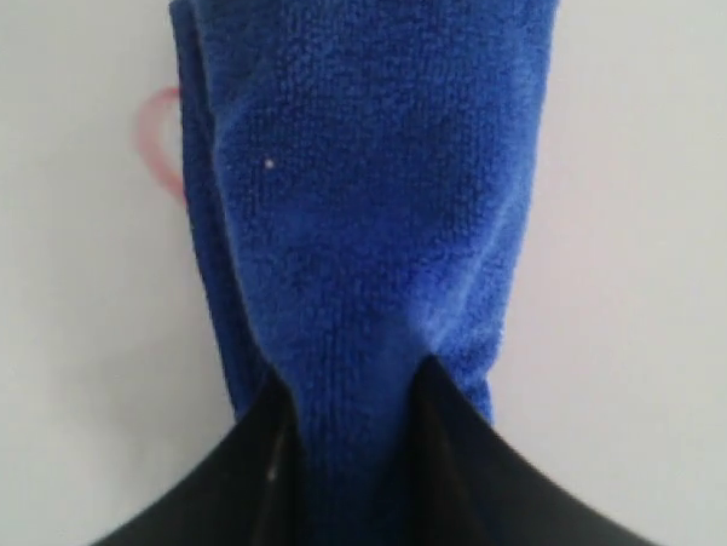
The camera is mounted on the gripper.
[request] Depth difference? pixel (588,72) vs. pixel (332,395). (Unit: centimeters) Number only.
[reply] 6
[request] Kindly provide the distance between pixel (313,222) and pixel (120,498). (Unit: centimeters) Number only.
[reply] 10
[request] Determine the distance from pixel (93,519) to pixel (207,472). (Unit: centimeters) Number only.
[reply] 10
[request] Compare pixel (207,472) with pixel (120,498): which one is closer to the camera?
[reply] pixel (207,472)
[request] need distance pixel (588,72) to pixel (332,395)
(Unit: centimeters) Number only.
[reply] 11
